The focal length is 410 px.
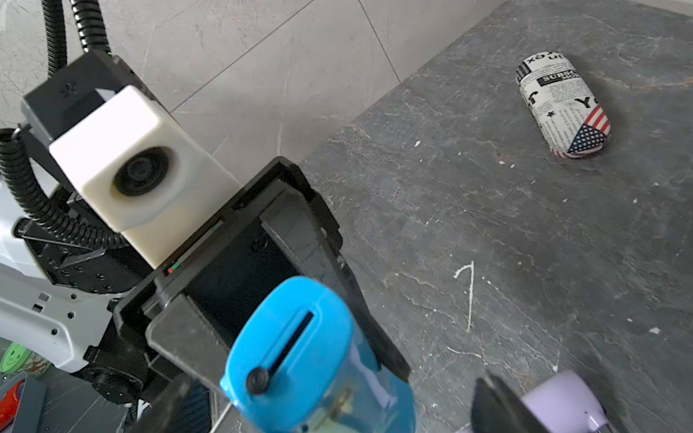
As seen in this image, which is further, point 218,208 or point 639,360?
point 639,360

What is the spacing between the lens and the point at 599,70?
1.562 feet

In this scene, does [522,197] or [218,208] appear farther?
[522,197]

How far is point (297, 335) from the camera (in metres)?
0.111

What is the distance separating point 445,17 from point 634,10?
0.988ft

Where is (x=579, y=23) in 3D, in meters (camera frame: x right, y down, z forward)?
(0.321, -0.249, 0.532)

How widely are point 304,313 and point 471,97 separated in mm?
526

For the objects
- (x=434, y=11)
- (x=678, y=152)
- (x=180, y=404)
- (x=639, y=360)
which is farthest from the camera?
(x=434, y=11)

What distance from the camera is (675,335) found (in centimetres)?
31.8

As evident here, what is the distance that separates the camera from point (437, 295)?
43.4 centimetres

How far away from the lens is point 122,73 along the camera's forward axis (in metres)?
0.131

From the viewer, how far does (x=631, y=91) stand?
43.8cm

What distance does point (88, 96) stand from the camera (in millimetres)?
124

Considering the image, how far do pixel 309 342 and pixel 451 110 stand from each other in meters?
0.523

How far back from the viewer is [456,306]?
0.417 m

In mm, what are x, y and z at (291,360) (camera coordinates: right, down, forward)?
(-14, 32, 105)

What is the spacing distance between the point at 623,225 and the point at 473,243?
13.6 cm
